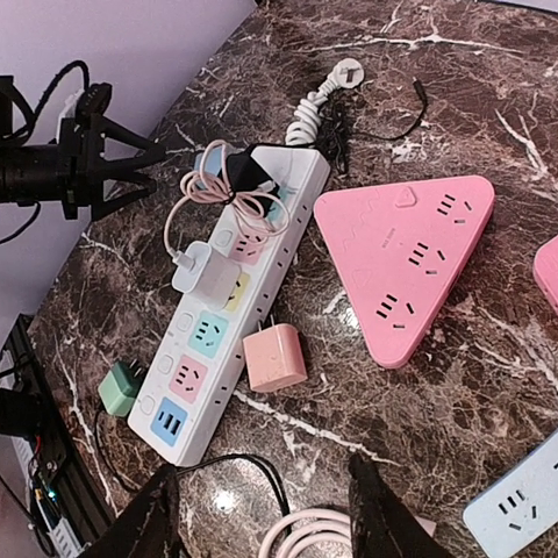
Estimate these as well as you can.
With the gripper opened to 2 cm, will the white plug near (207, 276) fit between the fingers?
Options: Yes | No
No
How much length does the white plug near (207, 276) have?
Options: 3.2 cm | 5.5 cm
5.5 cm
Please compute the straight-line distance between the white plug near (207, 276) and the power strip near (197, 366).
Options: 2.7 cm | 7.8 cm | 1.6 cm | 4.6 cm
7.8 cm
